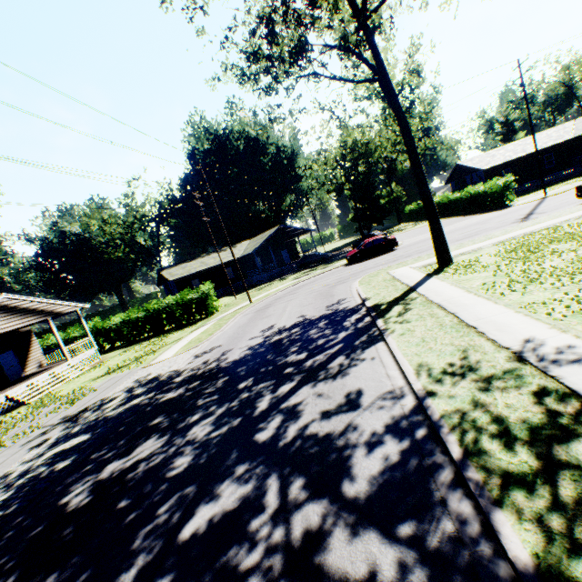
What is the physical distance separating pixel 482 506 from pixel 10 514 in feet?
31.5

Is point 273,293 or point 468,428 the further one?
point 273,293

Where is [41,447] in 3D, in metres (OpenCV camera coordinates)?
(-8.50, 5.34, 9.91)

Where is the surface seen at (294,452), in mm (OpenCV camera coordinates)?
(60, 3029, 5461)

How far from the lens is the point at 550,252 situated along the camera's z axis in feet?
36.8

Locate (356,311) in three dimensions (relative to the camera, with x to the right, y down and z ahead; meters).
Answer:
(2.85, 0.90, 12.74)

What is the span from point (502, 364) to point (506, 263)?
8300 millimetres

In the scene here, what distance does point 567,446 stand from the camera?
12.1 feet

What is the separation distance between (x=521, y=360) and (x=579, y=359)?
0.81 meters

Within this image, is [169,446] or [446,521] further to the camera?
[169,446]

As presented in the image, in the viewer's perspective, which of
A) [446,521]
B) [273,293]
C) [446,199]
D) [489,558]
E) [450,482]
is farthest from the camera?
[446,199]

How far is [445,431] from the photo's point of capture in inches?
181

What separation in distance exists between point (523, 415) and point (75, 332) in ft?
118

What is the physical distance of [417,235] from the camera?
103 feet

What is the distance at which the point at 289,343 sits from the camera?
1160 centimetres

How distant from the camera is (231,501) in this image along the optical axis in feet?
15.8

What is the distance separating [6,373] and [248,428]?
83.5ft

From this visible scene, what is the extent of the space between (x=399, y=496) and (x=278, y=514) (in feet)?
5.80

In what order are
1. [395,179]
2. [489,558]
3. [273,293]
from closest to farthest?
1. [489,558]
2. [273,293]
3. [395,179]

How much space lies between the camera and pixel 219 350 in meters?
14.1

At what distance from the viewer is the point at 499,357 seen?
19.4ft

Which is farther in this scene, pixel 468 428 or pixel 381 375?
pixel 381 375

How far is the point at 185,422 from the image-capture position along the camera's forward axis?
26.6 feet
